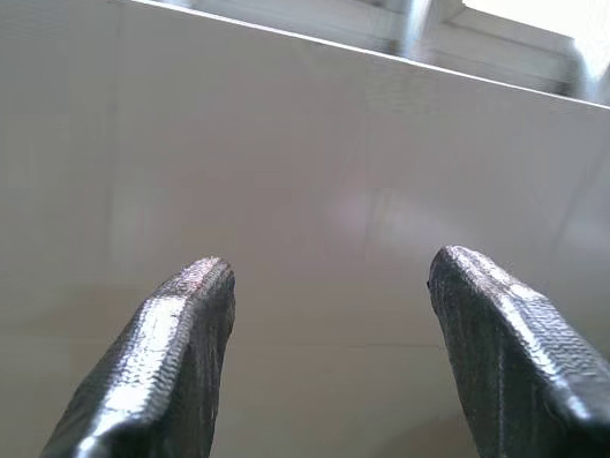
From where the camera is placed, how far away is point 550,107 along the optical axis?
37.8 centimetres

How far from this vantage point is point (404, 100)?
0.338 metres

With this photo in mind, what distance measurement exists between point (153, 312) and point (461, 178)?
0.347m

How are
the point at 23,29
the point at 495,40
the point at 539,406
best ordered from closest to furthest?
the point at 539,406 < the point at 23,29 < the point at 495,40

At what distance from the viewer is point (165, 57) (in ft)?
0.930

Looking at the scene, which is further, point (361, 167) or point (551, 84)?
point (551, 84)

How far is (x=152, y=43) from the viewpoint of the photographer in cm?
27.9

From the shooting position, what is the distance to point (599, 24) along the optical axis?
18.48 inches

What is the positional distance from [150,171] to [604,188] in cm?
39.5

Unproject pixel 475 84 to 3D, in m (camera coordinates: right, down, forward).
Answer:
(0.125, -0.106, 0.349)

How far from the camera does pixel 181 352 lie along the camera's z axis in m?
0.064

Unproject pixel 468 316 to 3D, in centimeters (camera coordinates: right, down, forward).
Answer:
(2.9, 1.6, 8.4)

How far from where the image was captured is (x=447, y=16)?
1.283 ft

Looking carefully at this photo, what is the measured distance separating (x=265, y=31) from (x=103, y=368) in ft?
0.890

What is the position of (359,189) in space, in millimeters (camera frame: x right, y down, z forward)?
(41, -29, 357)

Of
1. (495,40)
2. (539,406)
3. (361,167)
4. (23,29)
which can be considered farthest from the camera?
(495,40)

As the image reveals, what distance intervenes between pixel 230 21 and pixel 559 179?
30.7cm

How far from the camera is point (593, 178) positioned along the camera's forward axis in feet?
1.387

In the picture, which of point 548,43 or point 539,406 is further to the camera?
point 548,43

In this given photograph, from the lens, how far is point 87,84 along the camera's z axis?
278 mm

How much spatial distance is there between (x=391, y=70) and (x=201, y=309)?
29.0 centimetres
